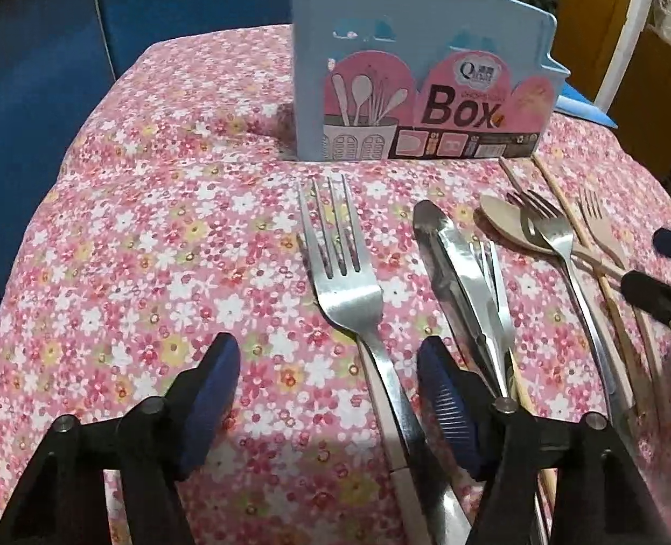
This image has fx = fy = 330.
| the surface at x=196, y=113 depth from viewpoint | 20.9 centimetres |
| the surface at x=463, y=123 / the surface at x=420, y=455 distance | 17.8 centimetres |
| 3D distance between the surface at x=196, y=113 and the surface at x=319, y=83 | 11.2 centimetres |
